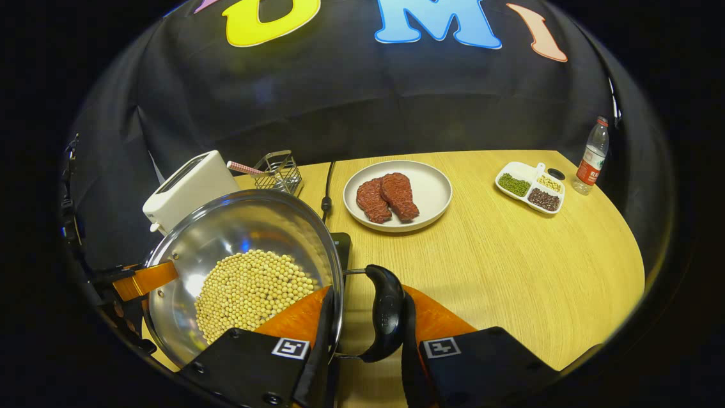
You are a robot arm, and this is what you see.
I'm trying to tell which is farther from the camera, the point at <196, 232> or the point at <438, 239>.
The point at <438, 239>
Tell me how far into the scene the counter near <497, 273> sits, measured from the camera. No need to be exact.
9 inches
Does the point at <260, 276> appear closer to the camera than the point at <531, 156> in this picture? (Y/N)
Y
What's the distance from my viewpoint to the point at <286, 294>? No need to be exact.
7 inches
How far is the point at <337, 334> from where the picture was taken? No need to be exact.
4 inches
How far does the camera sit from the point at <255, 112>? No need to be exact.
19 inches
